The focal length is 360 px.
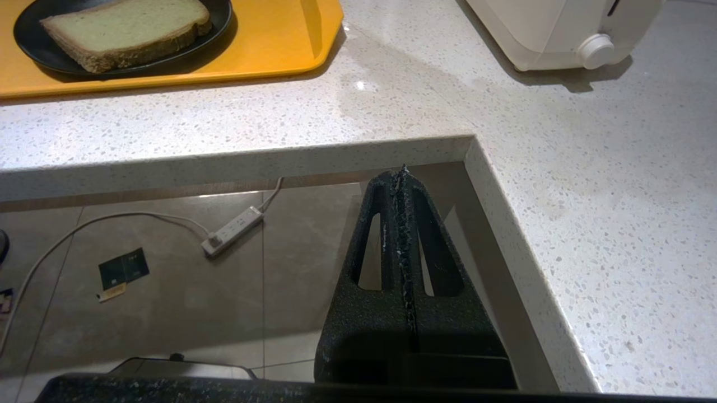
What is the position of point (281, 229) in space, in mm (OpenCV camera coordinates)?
(-268, 100, 1225)

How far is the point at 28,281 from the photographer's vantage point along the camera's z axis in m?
1.068

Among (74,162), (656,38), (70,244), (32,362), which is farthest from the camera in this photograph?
(70,244)

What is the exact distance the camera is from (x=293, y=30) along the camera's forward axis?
1.347ft

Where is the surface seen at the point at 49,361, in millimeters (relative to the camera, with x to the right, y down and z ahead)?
(-819, 429, 940)

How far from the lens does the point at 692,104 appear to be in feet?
1.249

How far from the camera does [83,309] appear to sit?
1.027m

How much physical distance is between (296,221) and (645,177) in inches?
41.28

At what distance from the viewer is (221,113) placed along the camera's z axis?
31.8 centimetres

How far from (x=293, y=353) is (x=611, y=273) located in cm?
89.9

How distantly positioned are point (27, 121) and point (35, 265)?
111.1 cm

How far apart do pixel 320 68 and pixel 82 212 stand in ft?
4.155

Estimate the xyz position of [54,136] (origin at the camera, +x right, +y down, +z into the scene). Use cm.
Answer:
(-24.7, -5.0, 29.0)

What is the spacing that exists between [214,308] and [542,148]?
1006 millimetres

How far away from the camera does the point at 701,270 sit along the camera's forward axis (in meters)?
0.261

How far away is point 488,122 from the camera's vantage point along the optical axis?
338 mm

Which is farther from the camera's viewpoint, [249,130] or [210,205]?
[210,205]

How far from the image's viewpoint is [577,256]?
26.3cm

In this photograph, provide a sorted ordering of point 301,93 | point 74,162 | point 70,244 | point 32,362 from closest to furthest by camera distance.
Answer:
1. point 74,162
2. point 301,93
3. point 32,362
4. point 70,244

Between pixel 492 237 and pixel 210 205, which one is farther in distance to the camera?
pixel 210 205

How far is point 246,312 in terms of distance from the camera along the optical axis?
41.43 inches

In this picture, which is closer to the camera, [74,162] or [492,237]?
[74,162]

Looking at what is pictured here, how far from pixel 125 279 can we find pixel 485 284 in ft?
3.665
